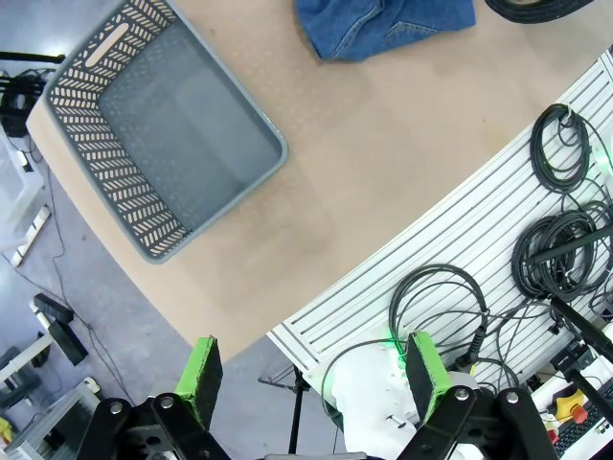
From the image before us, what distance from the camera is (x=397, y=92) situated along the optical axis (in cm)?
44.8

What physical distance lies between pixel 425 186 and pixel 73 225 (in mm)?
1668

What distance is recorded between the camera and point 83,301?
1558 millimetres

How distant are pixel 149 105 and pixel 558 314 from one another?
3.014 feet

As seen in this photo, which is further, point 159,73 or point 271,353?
point 271,353

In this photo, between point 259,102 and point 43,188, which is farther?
point 43,188

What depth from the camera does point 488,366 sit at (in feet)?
2.240

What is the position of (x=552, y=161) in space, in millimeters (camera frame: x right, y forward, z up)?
(514, 578, 144)

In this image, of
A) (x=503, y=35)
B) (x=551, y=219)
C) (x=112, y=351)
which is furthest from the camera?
(x=112, y=351)

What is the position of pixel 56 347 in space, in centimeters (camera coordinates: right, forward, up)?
(-151.6, 165.0, -71.3)

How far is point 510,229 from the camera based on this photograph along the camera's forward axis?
2.038ft

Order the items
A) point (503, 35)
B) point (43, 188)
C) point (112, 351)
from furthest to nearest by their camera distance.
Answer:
point (112, 351), point (43, 188), point (503, 35)

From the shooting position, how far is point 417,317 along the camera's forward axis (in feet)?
2.200

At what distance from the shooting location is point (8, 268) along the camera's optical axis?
62.12 inches

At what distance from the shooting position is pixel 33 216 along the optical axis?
148.2cm

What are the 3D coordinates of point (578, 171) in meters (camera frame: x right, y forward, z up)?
(0.591, 0.572, 0.130)

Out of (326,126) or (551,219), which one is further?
(551,219)

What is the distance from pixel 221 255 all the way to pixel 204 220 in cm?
5.9

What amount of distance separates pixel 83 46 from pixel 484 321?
2.833ft

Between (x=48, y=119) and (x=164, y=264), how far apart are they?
1.171 feet

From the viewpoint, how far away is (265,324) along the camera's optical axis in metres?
0.543

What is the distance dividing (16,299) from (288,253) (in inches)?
84.76

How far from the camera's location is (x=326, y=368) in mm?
704
